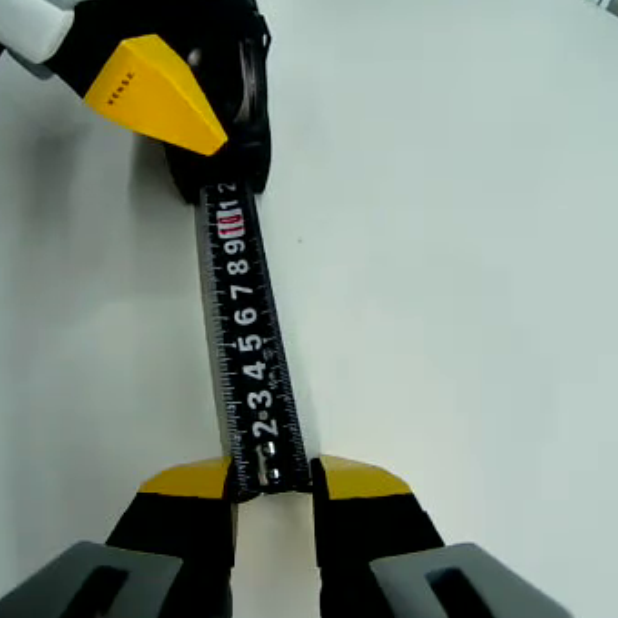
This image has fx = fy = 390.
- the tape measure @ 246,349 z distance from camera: 5.0 inches
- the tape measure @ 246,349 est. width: 1.0 inches
